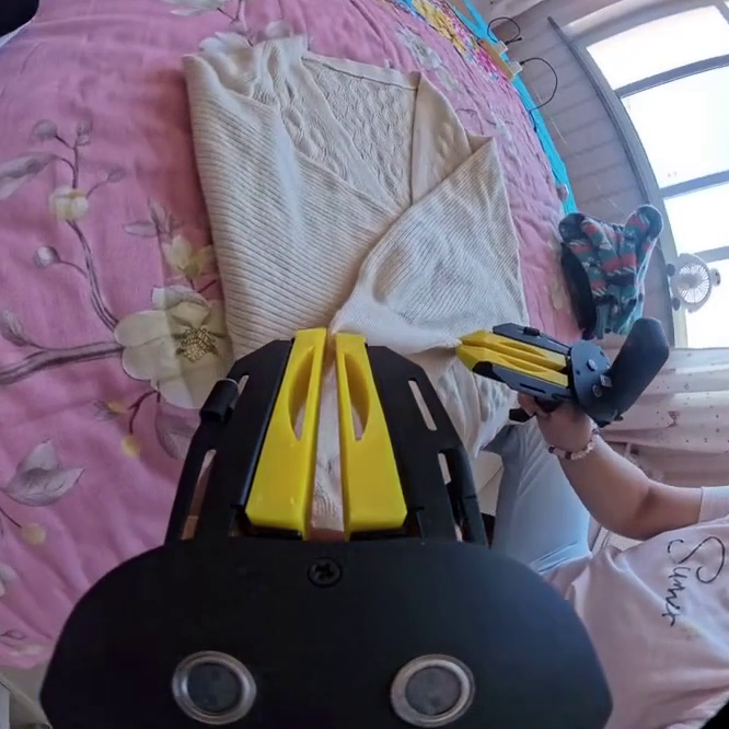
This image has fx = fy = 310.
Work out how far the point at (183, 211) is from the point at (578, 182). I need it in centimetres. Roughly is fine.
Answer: 195 cm
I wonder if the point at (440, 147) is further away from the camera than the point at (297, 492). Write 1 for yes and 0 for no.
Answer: 1
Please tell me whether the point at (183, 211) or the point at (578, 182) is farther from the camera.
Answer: the point at (578, 182)
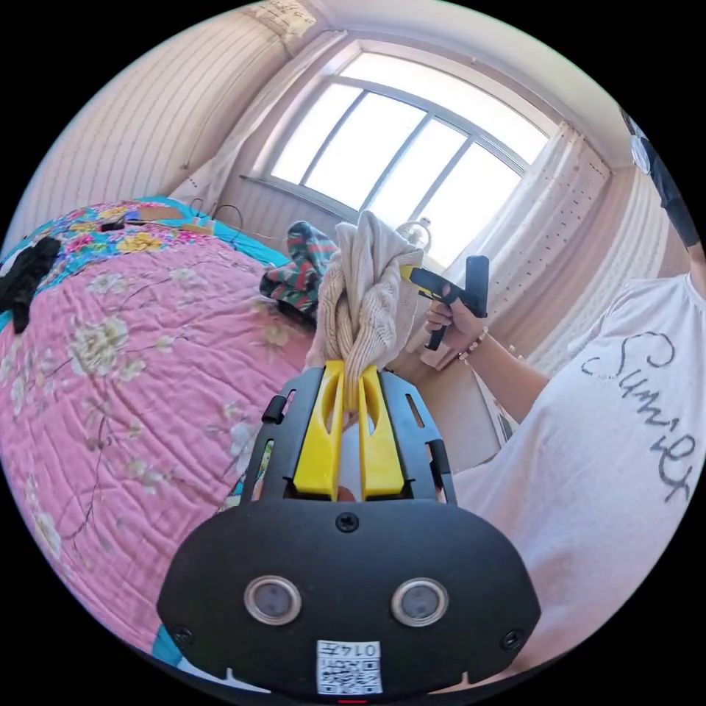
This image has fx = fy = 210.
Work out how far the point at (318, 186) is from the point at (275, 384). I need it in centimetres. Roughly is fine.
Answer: 186 cm
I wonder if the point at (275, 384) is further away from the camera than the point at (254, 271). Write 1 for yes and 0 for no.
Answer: 0
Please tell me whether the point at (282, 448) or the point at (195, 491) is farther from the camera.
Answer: the point at (195, 491)
